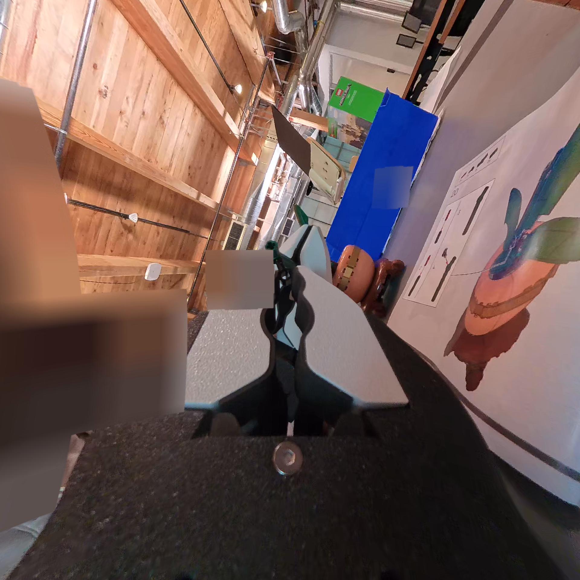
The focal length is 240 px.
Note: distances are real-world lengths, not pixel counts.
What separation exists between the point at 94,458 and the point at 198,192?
4249 mm

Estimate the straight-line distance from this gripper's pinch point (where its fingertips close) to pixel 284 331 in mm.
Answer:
60

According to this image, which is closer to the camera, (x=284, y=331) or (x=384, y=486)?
(x=384, y=486)

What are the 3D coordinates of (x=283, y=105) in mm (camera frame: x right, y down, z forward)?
(-128, -3473, 4590)

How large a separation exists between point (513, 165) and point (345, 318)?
6.29 inches

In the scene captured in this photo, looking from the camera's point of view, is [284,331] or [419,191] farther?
[419,191]

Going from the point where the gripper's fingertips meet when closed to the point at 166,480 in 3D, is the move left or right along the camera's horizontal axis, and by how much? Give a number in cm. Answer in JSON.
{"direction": "left", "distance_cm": 2.2}

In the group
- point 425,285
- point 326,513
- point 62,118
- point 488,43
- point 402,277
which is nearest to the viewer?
point 326,513

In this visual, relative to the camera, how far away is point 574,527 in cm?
6.3

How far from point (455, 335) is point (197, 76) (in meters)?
3.90

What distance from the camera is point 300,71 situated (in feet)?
14.53

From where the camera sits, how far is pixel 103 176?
8.758 feet

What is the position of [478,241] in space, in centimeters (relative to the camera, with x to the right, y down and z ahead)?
(12.0, -3.1, 15.5)

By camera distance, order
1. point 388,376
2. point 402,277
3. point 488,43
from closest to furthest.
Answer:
point 388,376, point 402,277, point 488,43

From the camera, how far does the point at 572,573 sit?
60mm

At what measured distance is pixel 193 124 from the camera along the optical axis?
3.62m

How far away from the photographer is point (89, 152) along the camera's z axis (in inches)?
96.28

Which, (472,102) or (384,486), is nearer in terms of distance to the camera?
(384,486)

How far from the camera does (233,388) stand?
0.218 feet

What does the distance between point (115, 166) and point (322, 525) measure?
365.7 cm

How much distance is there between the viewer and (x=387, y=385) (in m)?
0.07

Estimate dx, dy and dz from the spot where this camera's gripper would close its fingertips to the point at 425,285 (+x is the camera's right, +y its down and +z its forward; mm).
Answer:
(118, 6, 66)

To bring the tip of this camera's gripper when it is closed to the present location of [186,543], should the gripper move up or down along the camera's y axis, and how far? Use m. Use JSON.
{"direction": "down", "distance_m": 0.051}

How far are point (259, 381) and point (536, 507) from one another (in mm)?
90

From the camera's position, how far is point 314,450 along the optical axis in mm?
51

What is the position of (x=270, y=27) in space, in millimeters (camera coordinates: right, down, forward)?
(-336, -4598, 4265)

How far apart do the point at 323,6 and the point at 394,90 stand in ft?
6.44
